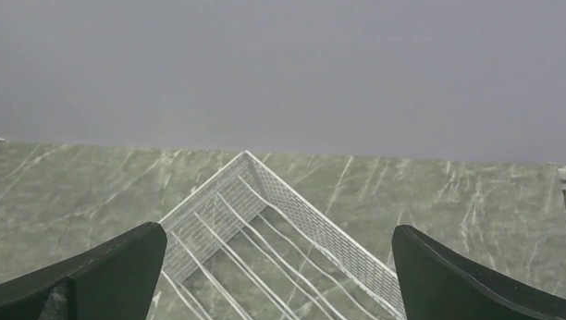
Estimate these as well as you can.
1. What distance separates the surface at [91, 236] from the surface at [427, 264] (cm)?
71.2 cm
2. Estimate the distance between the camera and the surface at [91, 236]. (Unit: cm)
70.4 cm
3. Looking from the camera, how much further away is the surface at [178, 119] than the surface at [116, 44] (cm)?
12.1 cm
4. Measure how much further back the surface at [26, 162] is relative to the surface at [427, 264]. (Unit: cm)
73.2 cm
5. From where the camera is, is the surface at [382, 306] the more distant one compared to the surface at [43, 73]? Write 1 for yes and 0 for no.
0
